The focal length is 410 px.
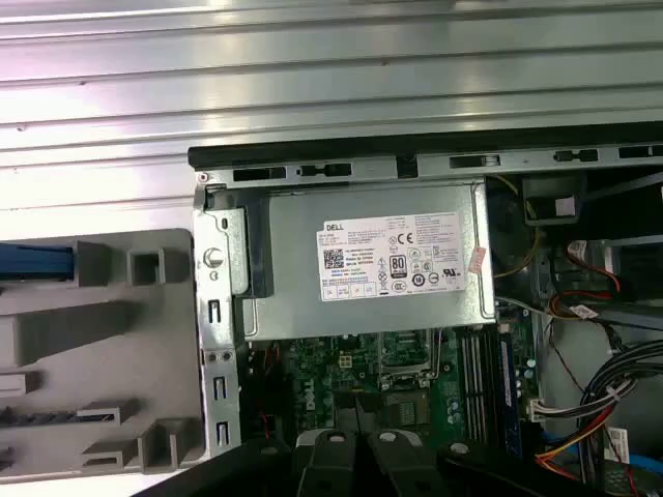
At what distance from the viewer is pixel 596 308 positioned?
0.952ft

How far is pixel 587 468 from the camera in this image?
0.31 metres

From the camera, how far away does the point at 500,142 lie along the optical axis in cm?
21.2

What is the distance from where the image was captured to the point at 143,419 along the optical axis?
36.2 centimetres

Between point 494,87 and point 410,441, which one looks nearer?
point 410,441

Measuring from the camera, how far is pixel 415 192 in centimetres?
22.2

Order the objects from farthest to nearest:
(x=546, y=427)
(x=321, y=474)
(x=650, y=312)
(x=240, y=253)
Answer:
(x=546, y=427) → (x=650, y=312) → (x=240, y=253) → (x=321, y=474)

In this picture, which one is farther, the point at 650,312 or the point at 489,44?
the point at 489,44

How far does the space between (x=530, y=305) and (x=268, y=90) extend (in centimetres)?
30.9

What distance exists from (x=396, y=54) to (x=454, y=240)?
24.4cm

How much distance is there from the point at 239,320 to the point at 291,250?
0.05m

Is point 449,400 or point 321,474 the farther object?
point 449,400

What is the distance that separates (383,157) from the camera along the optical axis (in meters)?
0.21

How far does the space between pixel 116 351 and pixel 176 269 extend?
0.09 m

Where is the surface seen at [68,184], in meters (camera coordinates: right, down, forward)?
(-0.241, -0.064, 0.376)

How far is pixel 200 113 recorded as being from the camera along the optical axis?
38.0cm

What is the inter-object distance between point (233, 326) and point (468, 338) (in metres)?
0.23

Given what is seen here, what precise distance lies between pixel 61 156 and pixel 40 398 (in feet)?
0.72

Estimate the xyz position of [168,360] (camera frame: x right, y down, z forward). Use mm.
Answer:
(-144, 95, 365)

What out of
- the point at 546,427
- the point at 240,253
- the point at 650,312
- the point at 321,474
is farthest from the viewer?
the point at 546,427

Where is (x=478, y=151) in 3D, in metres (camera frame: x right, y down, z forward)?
(0.077, -0.054, 0.214)

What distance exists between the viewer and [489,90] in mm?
386

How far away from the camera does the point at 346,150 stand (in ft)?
0.69
